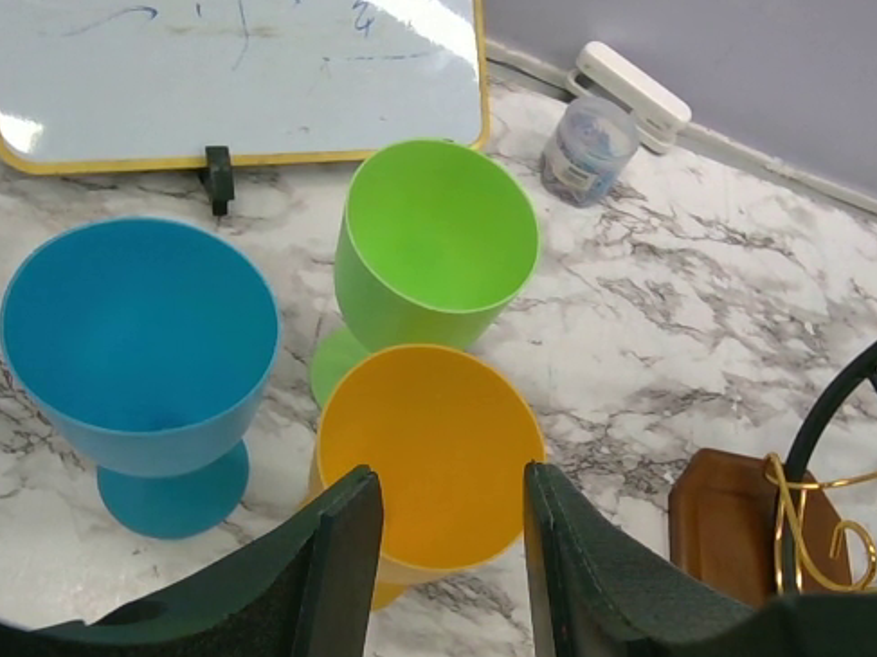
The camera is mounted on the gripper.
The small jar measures 2 inches across.
